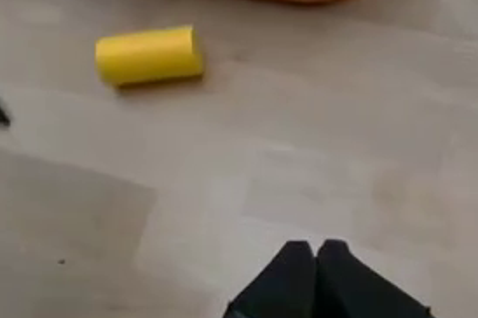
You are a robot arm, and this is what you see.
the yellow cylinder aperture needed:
3.3 centimetres
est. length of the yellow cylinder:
6.5 centimetres
